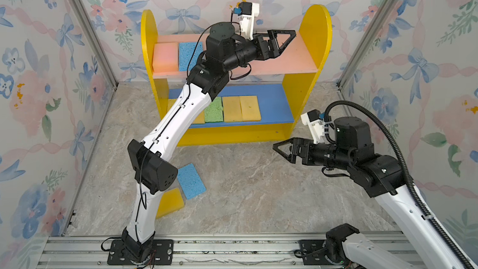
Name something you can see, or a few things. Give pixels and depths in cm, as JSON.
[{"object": "pale yellow sponge underneath", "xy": [232, 111], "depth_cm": 91.7}, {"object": "pink orange sponge", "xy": [166, 54], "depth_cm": 70.5}, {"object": "small yellow sponge", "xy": [250, 109], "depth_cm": 92.2}, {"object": "aluminium mounting rail frame", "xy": [200, 259], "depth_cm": 74.6}]
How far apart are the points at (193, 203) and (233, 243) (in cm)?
18.3
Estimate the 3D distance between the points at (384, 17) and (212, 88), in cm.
84.4
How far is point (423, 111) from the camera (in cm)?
78.1
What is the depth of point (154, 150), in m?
0.503
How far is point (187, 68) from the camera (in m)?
0.585
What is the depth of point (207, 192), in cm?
88.3
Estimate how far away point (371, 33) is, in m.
1.003
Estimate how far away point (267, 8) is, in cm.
96.1
